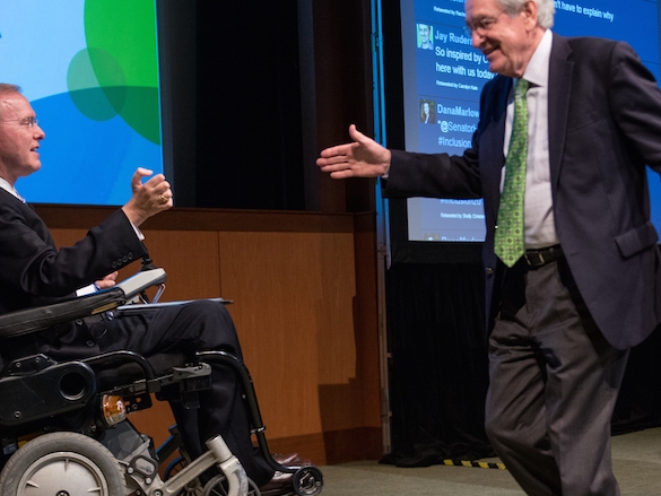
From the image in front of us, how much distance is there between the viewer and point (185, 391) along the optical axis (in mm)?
2423

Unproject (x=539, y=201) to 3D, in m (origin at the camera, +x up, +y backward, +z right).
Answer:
(0.10, -2.22, 0.45)

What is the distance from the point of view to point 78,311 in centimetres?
229

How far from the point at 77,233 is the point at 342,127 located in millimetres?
1455

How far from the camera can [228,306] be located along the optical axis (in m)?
4.27

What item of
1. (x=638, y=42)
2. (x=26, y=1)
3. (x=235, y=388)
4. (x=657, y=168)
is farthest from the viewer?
(x=638, y=42)

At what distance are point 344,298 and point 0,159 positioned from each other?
92.9 inches

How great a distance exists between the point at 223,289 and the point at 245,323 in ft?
0.57

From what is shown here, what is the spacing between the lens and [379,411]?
4658 mm

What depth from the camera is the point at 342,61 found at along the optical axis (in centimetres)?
479

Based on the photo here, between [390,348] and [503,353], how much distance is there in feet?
7.21

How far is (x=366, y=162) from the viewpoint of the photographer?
2.53 metres

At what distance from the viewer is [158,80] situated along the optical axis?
14.5 ft

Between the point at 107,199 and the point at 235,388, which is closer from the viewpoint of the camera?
the point at 235,388

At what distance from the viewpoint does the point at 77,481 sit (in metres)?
2.25

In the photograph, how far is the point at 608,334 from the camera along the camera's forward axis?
6.98ft

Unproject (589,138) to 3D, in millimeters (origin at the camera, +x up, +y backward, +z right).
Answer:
(231, -2180, 544)

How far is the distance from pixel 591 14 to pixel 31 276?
12.8 feet

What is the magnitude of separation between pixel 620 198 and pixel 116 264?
1.12m

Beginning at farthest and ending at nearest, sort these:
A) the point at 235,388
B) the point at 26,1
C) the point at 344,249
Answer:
the point at 344,249
the point at 26,1
the point at 235,388

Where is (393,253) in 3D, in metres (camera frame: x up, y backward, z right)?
(-0.02, -4.47, 0.27)

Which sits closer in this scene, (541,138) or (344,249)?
(541,138)

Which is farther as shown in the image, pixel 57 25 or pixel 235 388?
pixel 57 25
